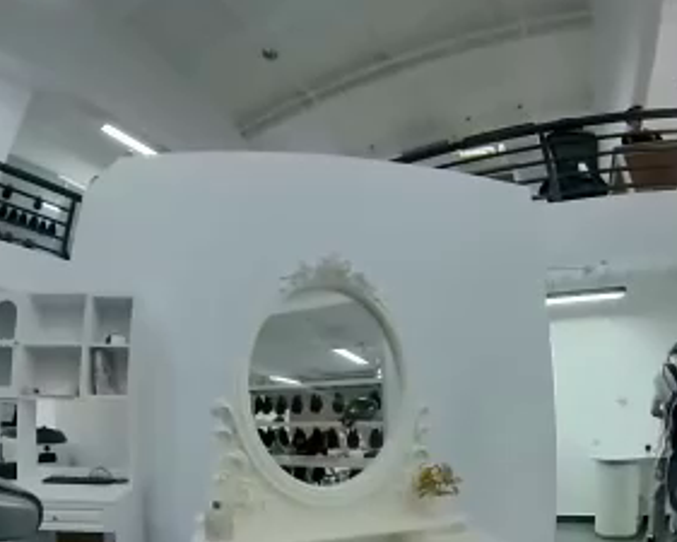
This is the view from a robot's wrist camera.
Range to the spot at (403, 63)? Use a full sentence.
The spot at (403, 63) appears at a camera distance of 520 centimetres.

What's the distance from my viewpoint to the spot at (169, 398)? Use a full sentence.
The distance from the camera to the spot at (169, 398) is 197 centimetres.

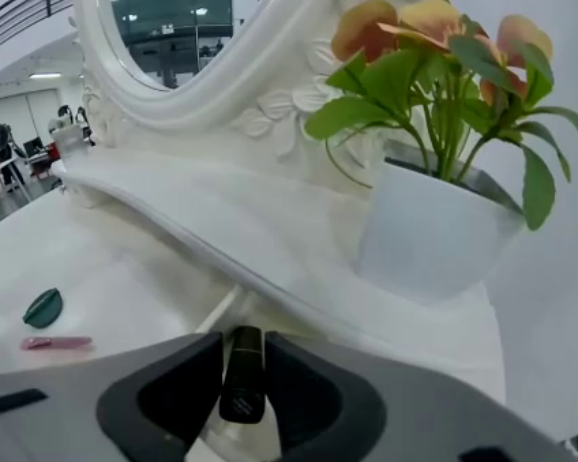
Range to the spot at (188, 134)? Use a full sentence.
The spot at (188, 134) appears at a camera distance of 24 centimetres.

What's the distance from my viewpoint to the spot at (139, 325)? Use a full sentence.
The distance from the camera to the spot at (139, 325) is 16 centimetres.

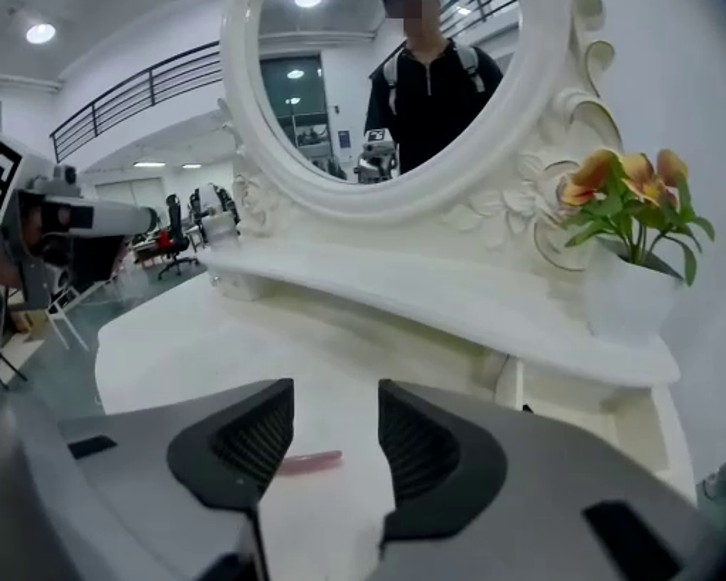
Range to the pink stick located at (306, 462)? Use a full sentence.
The pink stick located at (306, 462) appears at a camera distance of 15 centimetres.

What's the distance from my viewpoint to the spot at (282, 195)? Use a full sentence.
The distance from the camera to the spot at (282, 195) is 35 centimetres.

